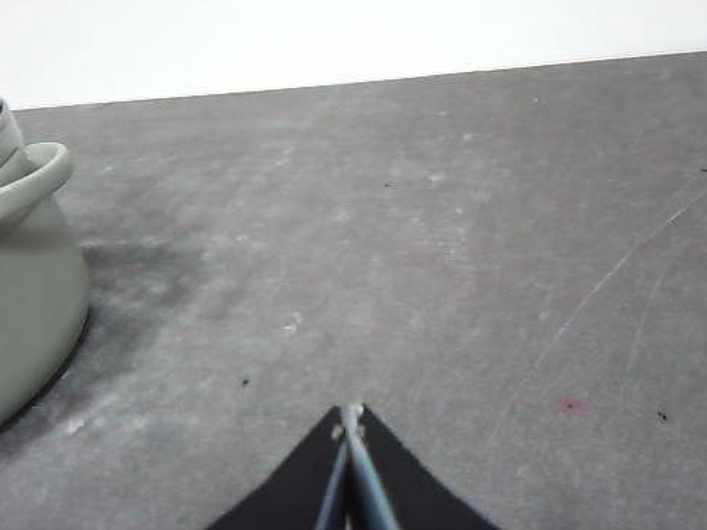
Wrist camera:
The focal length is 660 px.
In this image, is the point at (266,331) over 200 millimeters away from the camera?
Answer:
Yes
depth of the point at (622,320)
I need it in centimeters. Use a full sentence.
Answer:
The range from the camera to the point at (622,320) is 33.5 centimeters.
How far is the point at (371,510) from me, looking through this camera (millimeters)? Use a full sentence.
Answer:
The point at (371,510) has a depth from the camera of 96 millimeters.
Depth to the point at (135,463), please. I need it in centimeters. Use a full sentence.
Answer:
The camera is separated from the point at (135,463) by 30.0 centimeters.
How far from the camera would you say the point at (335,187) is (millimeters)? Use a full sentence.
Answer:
Seen from the camera, the point at (335,187) lies at a depth of 533 millimeters.
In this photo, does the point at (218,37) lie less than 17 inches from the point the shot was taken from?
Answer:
No
